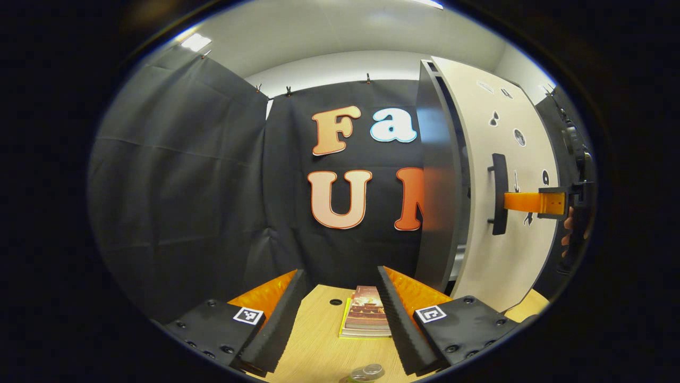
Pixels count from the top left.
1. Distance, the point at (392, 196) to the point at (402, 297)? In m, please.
Around 0.657 m, point to point.
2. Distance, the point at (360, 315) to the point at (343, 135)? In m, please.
Around 0.871 m, point to point.
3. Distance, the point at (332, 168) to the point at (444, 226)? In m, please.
Around 0.602 m, point to point.
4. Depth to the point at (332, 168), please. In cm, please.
It's 81.9 cm away.
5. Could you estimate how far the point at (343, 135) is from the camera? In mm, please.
820 mm from the camera.
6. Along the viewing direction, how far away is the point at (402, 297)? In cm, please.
8.9 cm from the camera.
